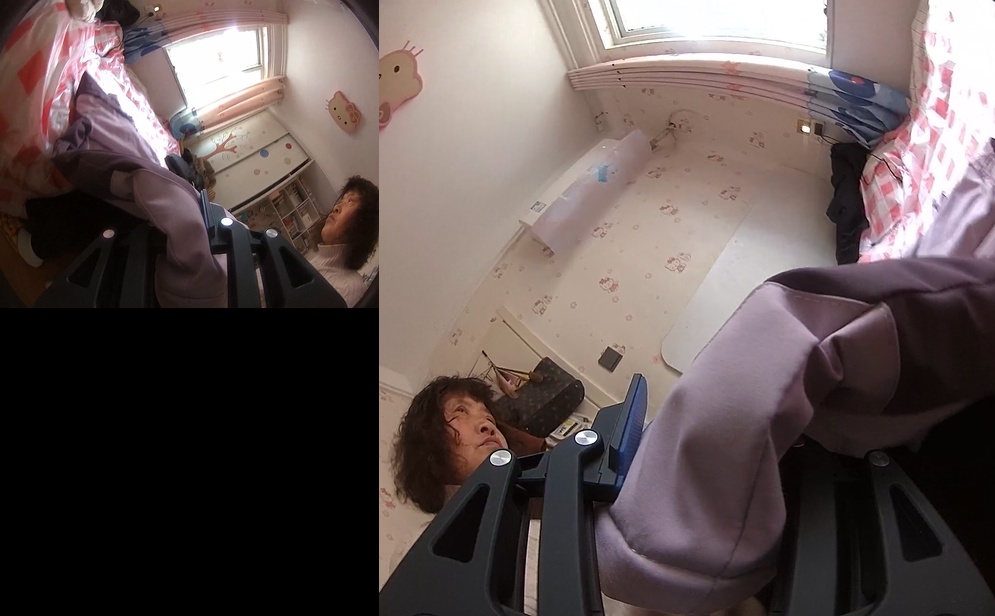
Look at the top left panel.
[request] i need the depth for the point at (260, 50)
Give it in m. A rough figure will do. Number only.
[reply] 1.4
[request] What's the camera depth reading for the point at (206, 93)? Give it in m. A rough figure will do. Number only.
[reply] 1.8
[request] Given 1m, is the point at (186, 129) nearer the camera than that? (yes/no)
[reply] no
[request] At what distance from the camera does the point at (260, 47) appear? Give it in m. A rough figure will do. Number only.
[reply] 1.4
